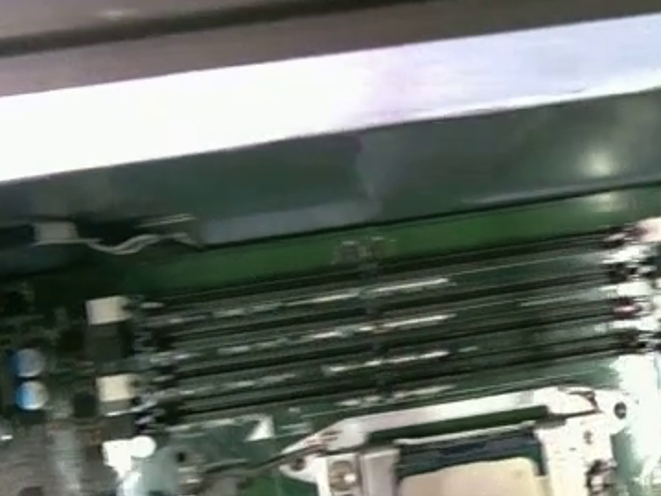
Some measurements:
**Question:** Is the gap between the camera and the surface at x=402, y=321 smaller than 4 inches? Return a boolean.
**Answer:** False

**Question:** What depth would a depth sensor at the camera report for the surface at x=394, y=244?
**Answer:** 8.2 inches

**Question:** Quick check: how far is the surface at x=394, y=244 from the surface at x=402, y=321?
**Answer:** 0.9 inches

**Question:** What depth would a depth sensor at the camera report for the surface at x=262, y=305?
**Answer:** 8.2 inches

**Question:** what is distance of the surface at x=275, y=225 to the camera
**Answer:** 8.0 inches

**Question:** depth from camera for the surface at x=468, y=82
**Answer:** 2.4 inches

